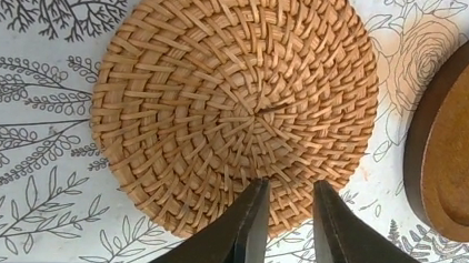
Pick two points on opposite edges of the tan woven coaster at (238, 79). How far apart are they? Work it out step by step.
Actual span ~ 9.3 cm
Opposite edges: (125, 190), (351, 7)
Span in the image = sqrt((351 - 125)**2 + (190 - 7)**2) = 291 px
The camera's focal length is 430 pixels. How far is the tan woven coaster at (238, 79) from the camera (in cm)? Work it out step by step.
Distance from the camera = focal length * actual span / span in the image = 430 * 9.3 / 291 = 13.7 cm
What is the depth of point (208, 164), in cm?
14.1
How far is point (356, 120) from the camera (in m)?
0.163
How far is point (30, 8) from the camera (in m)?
0.108
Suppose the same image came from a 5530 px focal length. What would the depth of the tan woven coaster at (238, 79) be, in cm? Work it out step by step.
Distance from the camera = focal length * actual span / span in the image = 5530 * 9.3 / 291 = 176.7 cm
